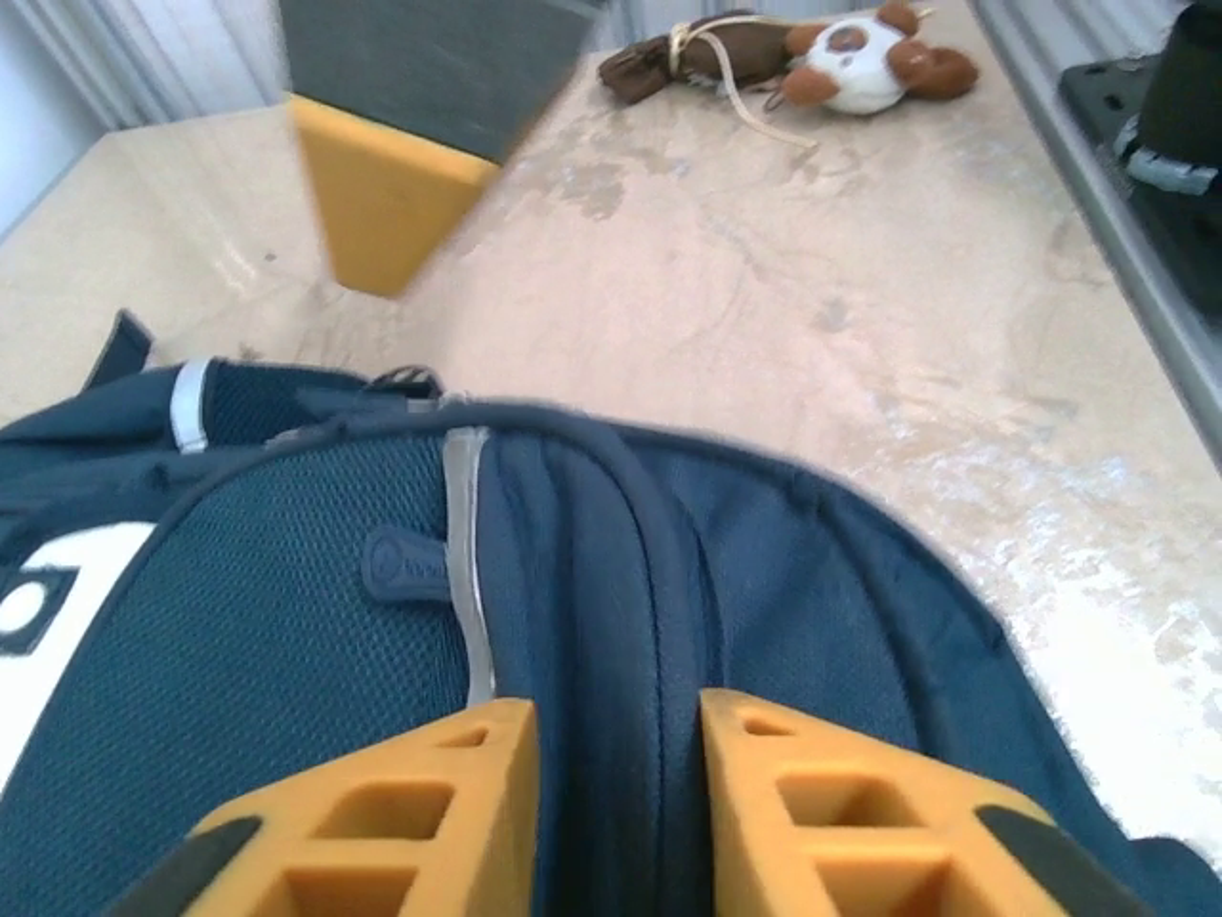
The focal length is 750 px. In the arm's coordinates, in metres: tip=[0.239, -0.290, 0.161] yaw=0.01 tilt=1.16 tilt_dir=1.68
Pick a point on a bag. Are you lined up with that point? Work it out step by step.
Bag: at (270, 568)
Where the gripper would land, going straight down: (611, 728)
Error right in the image ≈ -0.076 m
Error up in the image ≈ 0.045 m
Image right, in the arm's axes = (cos(yaw), sin(yaw)) = (cos(0.01), sin(0.01)) = (1.000, 0.010)
Image up, in the arm's axes = (-sin(yaw), cos(yaw)) = (-0.010, 1.000)
Move = error right × image right + error up × image up = -0.076 × (1.000, 0.010) + 0.045 × (-0.010, 1.000) = (-0.076, 0.044) m
New position = tip + move = (0.239, -0.290) + (-0.076, 0.044) = (0.163, -0.246) m
Distance to move = √((-0.076)² + 0.044²) = 0.088 m
Lined up (within 0.02 m)? 0.088 ≥ 0.02, so no
